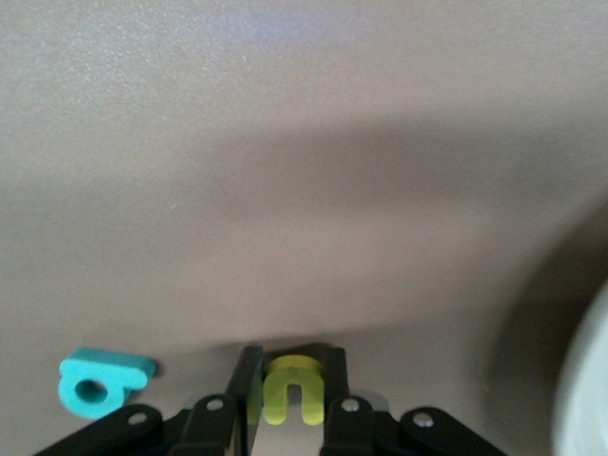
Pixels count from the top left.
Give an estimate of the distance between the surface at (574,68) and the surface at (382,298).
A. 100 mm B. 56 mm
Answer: A. 100 mm
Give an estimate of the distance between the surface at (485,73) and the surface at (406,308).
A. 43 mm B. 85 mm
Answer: B. 85 mm
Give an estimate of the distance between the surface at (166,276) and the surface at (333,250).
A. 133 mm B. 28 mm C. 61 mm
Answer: C. 61 mm
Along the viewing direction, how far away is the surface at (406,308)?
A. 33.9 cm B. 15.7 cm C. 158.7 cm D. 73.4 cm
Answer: B. 15.7 cm
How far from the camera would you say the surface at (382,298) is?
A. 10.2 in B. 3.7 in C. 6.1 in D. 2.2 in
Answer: C. 6.1 in
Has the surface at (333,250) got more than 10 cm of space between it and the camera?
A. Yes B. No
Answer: A. Yes
